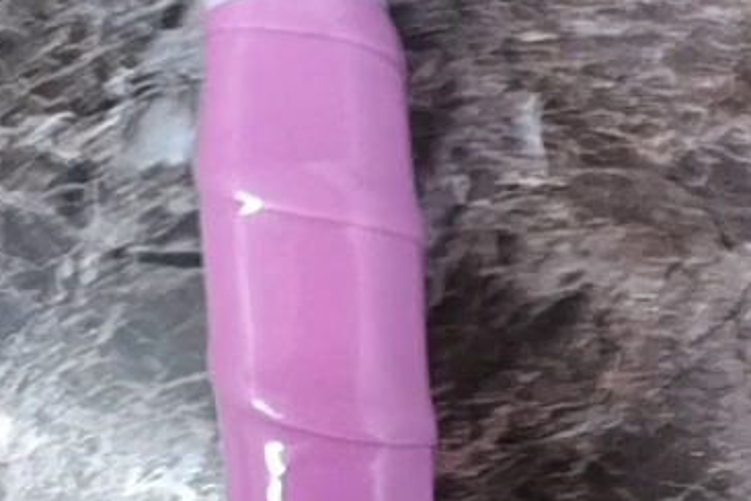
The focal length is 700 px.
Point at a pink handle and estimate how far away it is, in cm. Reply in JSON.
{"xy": [306, 169], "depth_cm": 7.5}
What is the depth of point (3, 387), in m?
0.106
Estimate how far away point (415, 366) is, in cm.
7.9
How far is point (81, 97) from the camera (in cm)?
10.2
